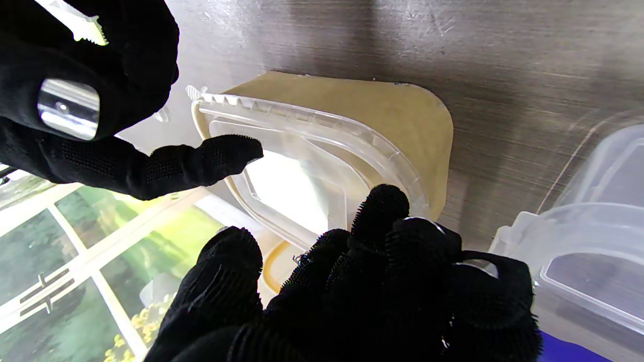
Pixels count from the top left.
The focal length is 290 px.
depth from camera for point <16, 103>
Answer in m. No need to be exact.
0.07 metres.
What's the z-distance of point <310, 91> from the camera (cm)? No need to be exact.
15 centimetres.
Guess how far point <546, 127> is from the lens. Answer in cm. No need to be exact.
12 centimetres.
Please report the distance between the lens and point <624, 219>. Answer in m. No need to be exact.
0.07 metres.
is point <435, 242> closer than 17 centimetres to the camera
Yes.
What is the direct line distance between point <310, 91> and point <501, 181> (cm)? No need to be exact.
10 centimetres.
